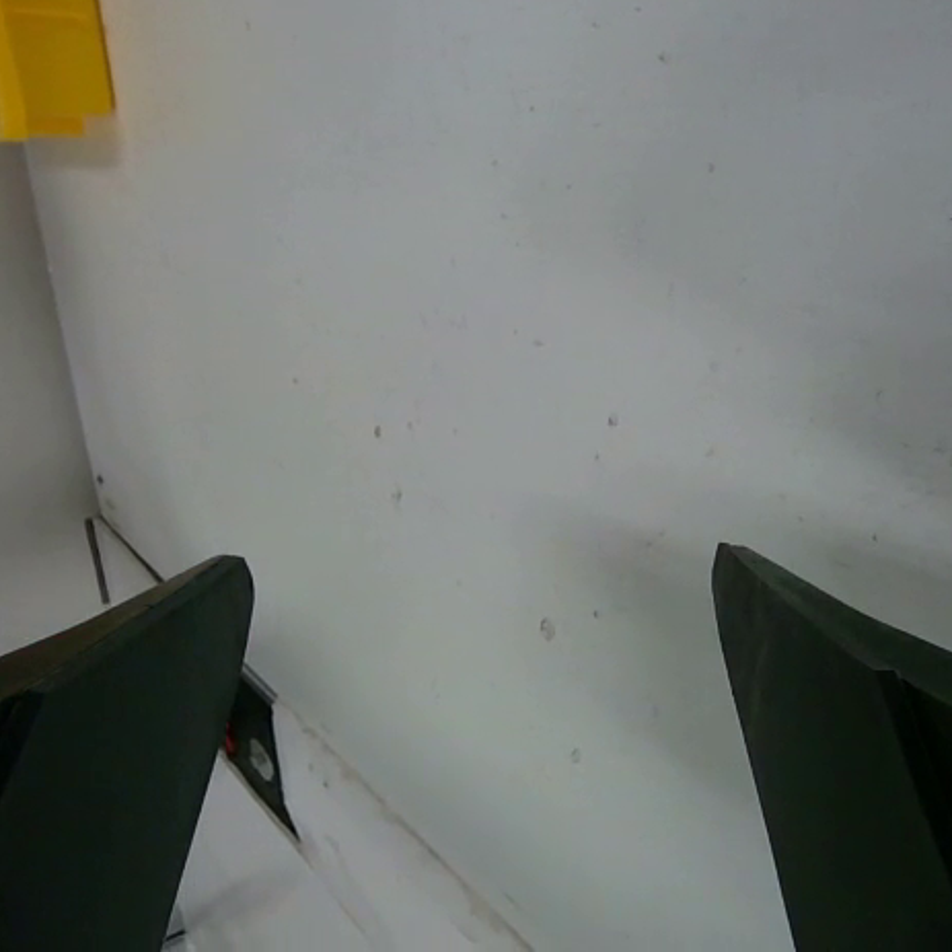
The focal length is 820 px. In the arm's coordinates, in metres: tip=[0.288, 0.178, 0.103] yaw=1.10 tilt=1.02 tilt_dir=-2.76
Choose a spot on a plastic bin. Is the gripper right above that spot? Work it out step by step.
Plastic bin: pixel (9, 35)
Going straight down, the gripper lands at: (736, 484)
Error right in the image ≈ -0.410 m
Error up in the image ≈ 0.162 m
Image right, in the arm's axes = (cos(yaw), sin(yaw)) = (cos(1.10), sin(1.10)) = (0.454, 0.891)
Image up, in the arm's axes = (-sin(yaw), cos(yaw)) = (-0.891, 0.454)
Move = error right × image right + error up × image up = -0.410 × (0.454, 0.891) + 0.162 × (-0.891, 0.454) = (-0.330, -0.292) m
New position = tip + move = (0.288, 0.178) + (-0.330, -0.292) = (-0.042, -0.114) m
Length of the move = √((-0.330)² + (-0.292)²) = 0.441 m
Lined up (within 0.02 m)? 0.441 ≥ 0.02, so no
